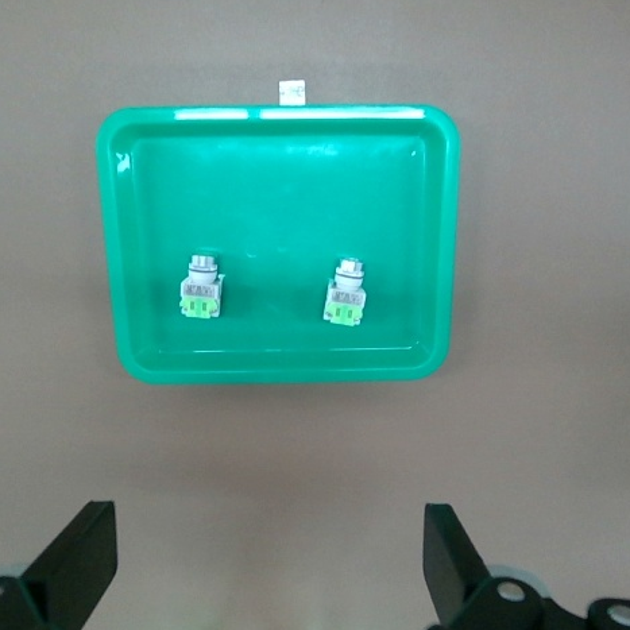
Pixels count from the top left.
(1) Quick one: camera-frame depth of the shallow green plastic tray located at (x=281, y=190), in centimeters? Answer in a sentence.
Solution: The shallow green plastic tray located at (x=281, y=190) sits 51.3 centimeters from the camera.
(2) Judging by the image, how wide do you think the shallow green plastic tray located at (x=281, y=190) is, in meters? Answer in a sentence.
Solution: The real width of the shallow green plastic tray located at (x=281, y=190) is roughly 0.330 meters.
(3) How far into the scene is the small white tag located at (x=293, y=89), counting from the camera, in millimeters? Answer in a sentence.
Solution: Along the camera's viewing axis, the small white tag located at (x=293, y=89) is 489 millimeters out.
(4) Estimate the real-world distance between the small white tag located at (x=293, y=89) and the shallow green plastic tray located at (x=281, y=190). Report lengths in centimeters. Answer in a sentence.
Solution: Measured in 3D, the distance from the small white tag located at (x=293, y=89) to the shallow green plastic tray located at (x=281, y=190) is 9.4 centimeters.
